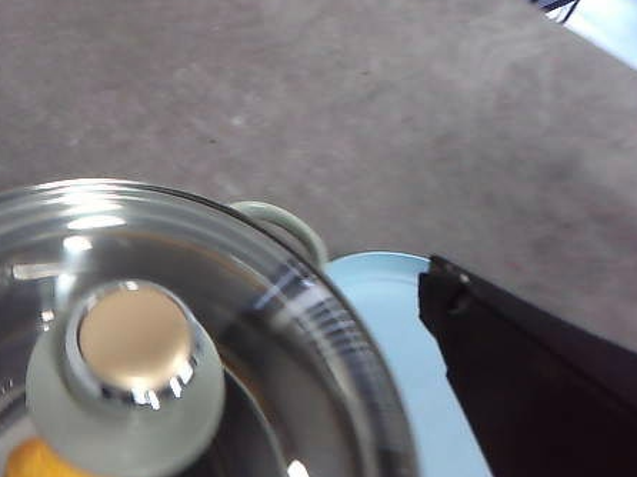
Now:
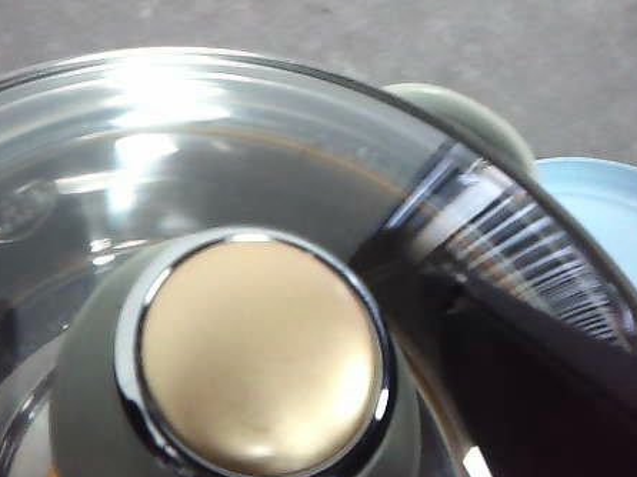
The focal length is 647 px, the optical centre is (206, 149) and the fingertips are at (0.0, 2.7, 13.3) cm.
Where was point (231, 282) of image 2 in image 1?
[126, 307]
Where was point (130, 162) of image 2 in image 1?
[71, 256]
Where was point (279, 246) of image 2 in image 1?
[151, 291]
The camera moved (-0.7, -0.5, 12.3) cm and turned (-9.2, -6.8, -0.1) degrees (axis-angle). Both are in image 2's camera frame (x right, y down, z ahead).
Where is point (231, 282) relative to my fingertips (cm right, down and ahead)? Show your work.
Match in image 1: (126, 307)
Lens distortion: small
With the camera's turn undone = (126, 307) rotated by (9.2, 6.8, 0.1) degrees = (204, 199)
Parallax in y = 199 - 282 = -83 px
Pixels from centre = 199 - 149 = 50 px
Depth = (focal length × move down - pixels from centre × move ahead) / parallax = (647 × (-0.5) - 50 × 12.3) / (-83) = (-323.5 - 615) / (-83) = -938.5 / (-83) = 11.3 cm
Right of the camera = (x - centre x) × depth / focal length = (231 - 206) × 11.3 / 647 = 0.4 cm
Down from the camera = (y - centre y) × depth / focal length = (282 - 149) × 11.3 / 647 = 2.3 cm
Offset = (right, down, depth) - fingertips = (0.4, 2.3, 11.3) - (0.0, 2.7, 13.3) = (0.4, -0.4, -2.0) cm
Would the fingertips close on that exact spot? maybe
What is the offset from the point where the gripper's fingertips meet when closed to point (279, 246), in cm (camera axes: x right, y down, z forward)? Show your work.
Match in image 1: (151, 291)
Lens distortion: small
With the camera's turn undone = (151, 291) rotated by (9.2, 6.8, 0.1) degrees = (228, 185)
Parallax in y = 185 - 246 = -61 px
Pixels from centre = 185 - 149 = 36 px
Depth = (focal length × move down - pixels from centre × move ahead) / parallax = (647 × (-0.5) - 36 × 12.3) / (-61) = (-323.5 - 442.8) / (-61) = -766.3 / (-61) = 12.6 cm
Right of the camera = (x - centre x) × depth / focal length = (279 - 206) × 12.6 / 647 = 1.4 cm
Down from the camera = (y - centre y) × depth / focal length = (246 - 149) × 12.6 / 647 = 1.9 cm
Offset = (right, down, depth) - fingertips = (1.4, 1.9, 12.6) - (0.0, 2.7, 13.3) = (1.4, -0.8, -0.7) cm
Would the fingertips close on that exact spot? yes
